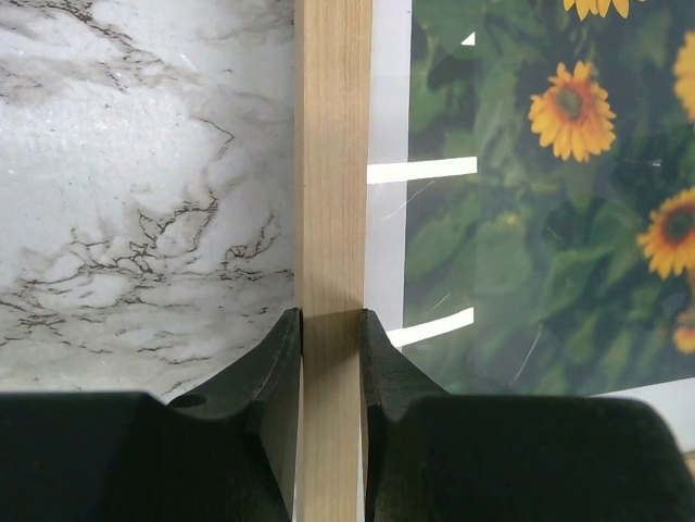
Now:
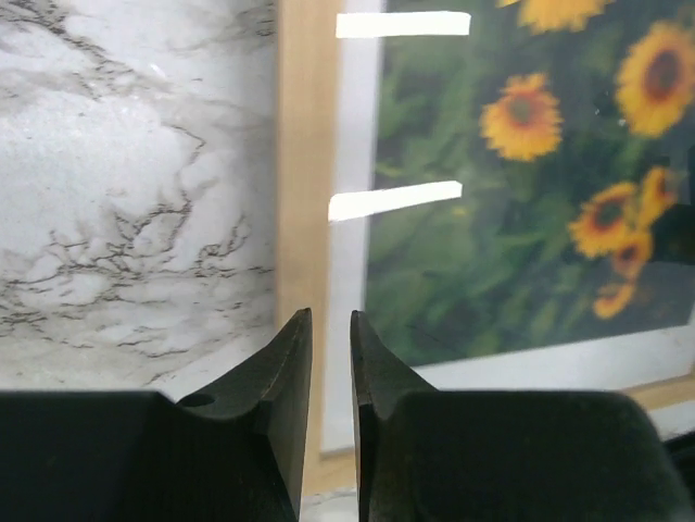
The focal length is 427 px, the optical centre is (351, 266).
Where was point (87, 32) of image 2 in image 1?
[115, 19]
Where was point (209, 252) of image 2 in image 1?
[235, 254]
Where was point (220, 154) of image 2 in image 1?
[250, 150]
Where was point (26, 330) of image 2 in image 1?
[44, 333]
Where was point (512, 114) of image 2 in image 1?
[560, 107]
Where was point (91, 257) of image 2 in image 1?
[113, 256]
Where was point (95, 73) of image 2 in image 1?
[121, 63]
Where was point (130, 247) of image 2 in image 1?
[153, 247]
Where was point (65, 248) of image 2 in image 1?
[86, 247]
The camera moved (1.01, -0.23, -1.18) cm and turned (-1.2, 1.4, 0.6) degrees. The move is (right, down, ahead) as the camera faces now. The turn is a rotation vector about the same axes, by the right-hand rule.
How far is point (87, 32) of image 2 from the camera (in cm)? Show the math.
Match in image 1: (115, 19)
Lens distortion: small
With the camera's turn undone = (115, 19) rotated by (1.2, -1.4, -0.6) degrees = (95, 6)
Parallax in y = 6 - 32 = -26 px
Pixels from centre = 6 - 266 = -260 px
Depth = (focal length * move down - pixels from centre * move ahead) / parallax = (427 * (-0.23) - (-260) * (-1.18)) / (-26) = (-98.21 - 306.8) / (-26) = -405.01 / (-26) = 15.6 cm
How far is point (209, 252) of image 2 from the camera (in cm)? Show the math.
Match in image 1: (235, 254)
Lens distortion: small
With the camera's turn undone = (235, 254) rotated by (1.2, -1.4, -0.6) degrees = (223, 246)
Parallax in x = 223 - 209 = 14 px
Pixels from centre = 223 - 351 = -128 px
Depth = (focal length * move right - pixels from centre * move ahead) / parallax = (427 * 1.01 - (-128) * (-1.18)) / 14 = (431.27 - 151.04) / 14 = 280.23 / 14 = 20.0 cm
